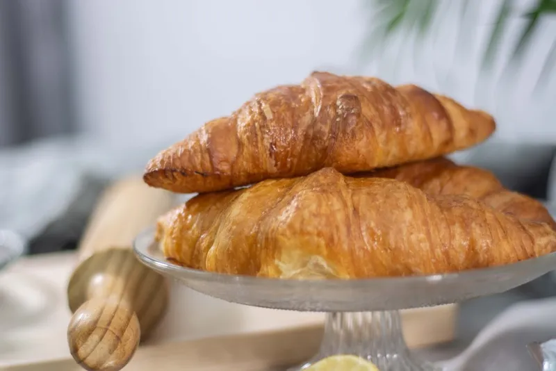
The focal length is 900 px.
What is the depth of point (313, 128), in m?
0.415
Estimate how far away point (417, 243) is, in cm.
37.9
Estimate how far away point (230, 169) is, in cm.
42.0
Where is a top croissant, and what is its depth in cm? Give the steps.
Position in the image: (318, 133)
Edge pixels: (149, 164), (488, 114)
Size in pixels = √((488 − 149)² + (164 − 114)²) = 343 px
True size ≈ 16.0 cm
Depth = focal length × true size / size in pixels = 900 × 16.0 / 343 = 42.0 cm
